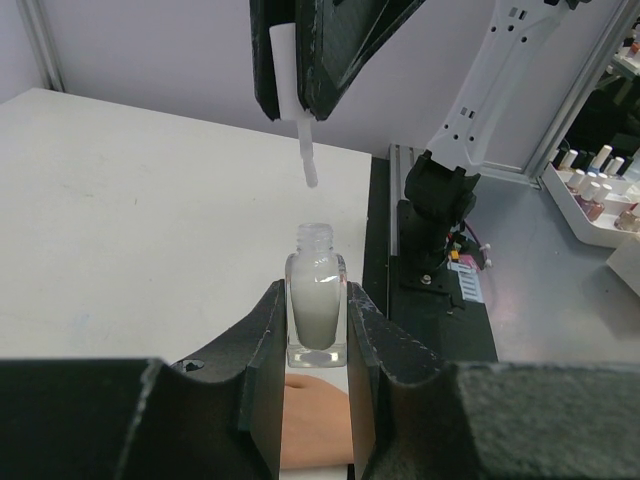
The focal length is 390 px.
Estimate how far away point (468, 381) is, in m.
0.036
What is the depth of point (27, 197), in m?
0.545
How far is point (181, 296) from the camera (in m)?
0.463
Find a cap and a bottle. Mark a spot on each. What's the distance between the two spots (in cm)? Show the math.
Cap: at (605, 189), depth: about 67.5 cm
Bottle: at (314, 270), depth: about 12.4 cm
Difference across the image: about 50.7 cm
Depth difference = 67.5 - 12.4 = 55.1 cm
Total distance = sqrt(difference across the image^2 + depth difference^2) = sqrt(50.7^2 + 55.1^2) = 74.9 cm
